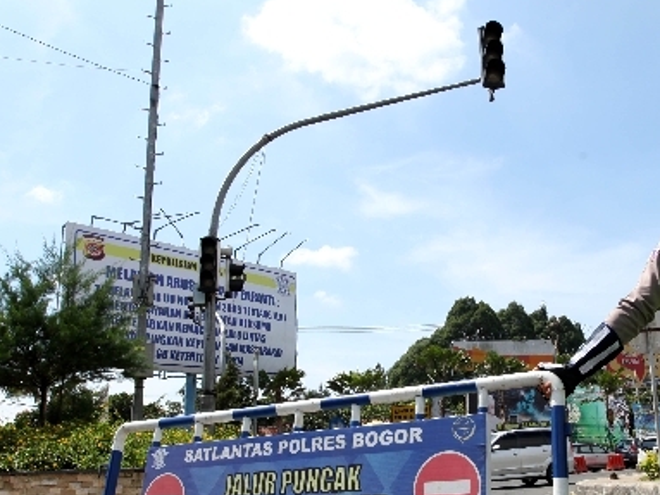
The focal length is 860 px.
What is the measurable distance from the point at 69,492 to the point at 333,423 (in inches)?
418

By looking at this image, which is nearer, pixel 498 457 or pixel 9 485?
pixel 9 485

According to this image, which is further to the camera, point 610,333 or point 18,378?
point 18,378

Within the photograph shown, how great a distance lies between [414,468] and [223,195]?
36.5ft

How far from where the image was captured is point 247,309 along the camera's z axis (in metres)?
32.2

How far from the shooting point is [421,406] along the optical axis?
3591 mm

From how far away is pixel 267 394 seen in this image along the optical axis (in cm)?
3410

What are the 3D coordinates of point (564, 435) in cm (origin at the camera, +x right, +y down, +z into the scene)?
(89, 72, 316)

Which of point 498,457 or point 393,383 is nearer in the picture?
point 498,457

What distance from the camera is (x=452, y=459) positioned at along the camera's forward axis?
329 cm

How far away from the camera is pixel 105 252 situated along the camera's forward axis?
2802 cm

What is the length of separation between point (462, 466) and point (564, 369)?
57 cm

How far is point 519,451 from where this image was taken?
73.6 feet

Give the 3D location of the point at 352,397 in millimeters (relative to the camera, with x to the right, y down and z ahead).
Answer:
(101, 667, 3805)

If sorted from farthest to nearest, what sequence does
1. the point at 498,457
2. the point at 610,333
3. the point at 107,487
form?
1. the point at 498,457
2. the point at 107,487
3. the point at 610,333

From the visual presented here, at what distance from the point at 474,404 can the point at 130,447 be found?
10.6m

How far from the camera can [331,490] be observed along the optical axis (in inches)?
144

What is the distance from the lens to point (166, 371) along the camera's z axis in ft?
95.8

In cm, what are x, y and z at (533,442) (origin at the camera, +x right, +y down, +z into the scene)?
(548, 527, 2247)

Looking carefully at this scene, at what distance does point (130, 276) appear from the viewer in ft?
92.9

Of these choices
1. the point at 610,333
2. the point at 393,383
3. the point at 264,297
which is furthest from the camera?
the point at 393,383

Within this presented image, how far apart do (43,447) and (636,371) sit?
52.3 metres

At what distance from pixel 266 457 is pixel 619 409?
58.5 m
